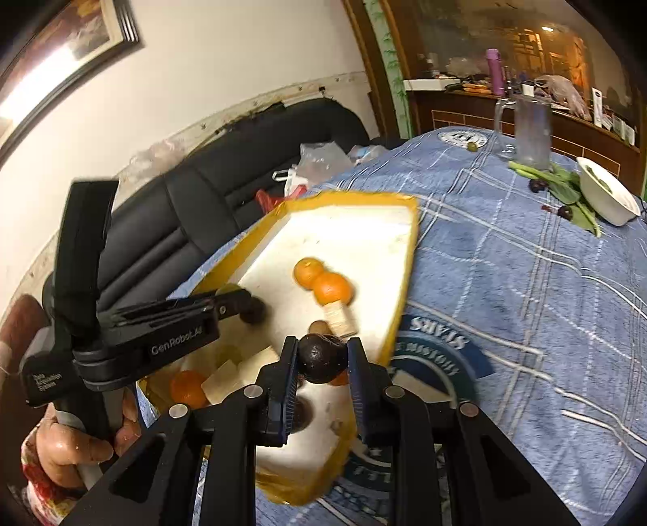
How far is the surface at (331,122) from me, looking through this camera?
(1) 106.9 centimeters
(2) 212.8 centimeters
1
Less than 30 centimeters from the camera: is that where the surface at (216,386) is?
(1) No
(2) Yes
2
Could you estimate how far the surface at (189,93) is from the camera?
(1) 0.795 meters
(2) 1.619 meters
1
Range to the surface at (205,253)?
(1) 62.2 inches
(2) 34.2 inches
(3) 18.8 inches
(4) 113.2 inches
2
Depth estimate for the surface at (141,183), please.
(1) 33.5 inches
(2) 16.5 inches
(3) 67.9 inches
1
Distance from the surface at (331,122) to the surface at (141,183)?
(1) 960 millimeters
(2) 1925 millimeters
1
